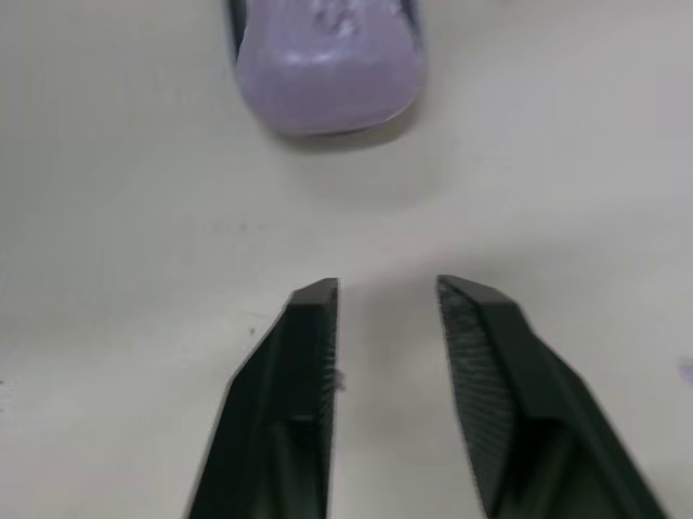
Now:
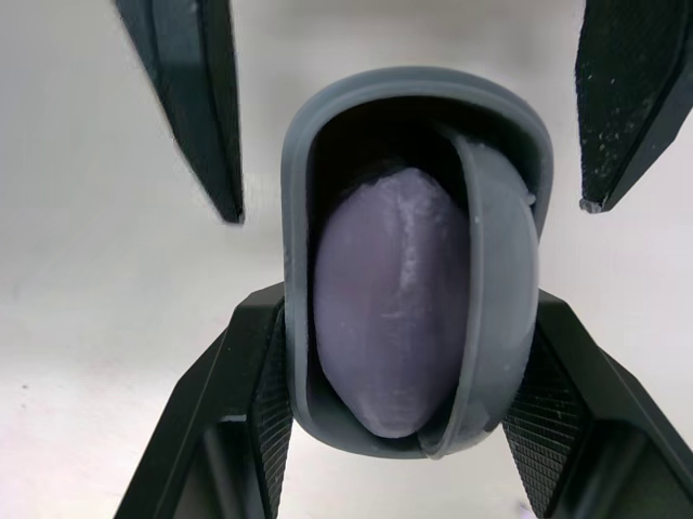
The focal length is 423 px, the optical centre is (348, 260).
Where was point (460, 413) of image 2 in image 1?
moved
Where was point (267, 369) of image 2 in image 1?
on the gripper
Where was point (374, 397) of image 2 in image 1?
moved
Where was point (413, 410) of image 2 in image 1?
moved
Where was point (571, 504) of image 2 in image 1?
on the gripper
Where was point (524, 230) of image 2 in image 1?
moved
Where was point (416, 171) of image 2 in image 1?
out of view
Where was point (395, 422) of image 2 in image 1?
moved
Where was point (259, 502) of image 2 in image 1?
on the gripper
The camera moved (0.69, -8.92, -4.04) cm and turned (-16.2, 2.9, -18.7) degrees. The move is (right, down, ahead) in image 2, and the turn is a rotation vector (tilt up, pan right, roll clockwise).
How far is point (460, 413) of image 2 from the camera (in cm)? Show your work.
In image 1: it moved, so can't triangulate
Estimated depth ≈ 6.1 cm
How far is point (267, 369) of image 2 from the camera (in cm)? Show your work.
In image 1: it moves with the camera, so can't triangulate
Estimated depth ≈ 6.2 cm
